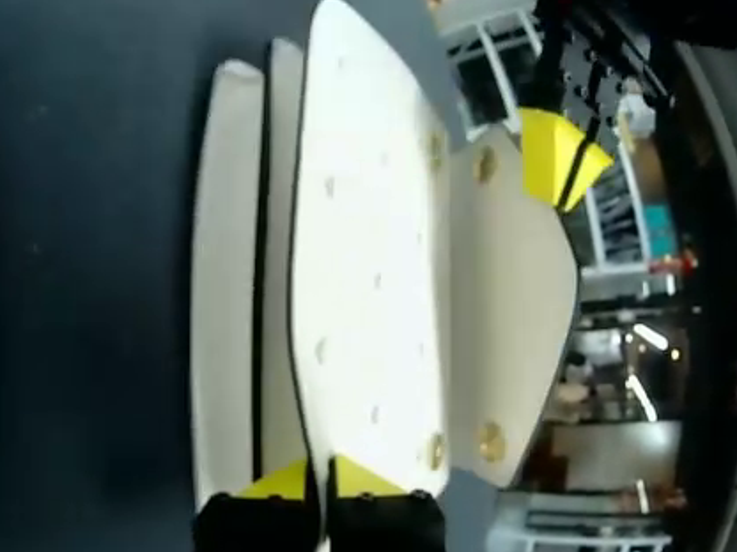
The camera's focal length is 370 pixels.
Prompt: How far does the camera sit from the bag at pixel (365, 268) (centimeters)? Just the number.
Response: 12.7

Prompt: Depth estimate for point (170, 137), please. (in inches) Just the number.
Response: 4.6

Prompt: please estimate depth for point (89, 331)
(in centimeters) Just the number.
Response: 8.4

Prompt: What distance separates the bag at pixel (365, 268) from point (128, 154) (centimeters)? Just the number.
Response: 8.9

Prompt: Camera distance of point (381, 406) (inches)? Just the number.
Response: 5.1

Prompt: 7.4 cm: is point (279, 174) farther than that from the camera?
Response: Yes

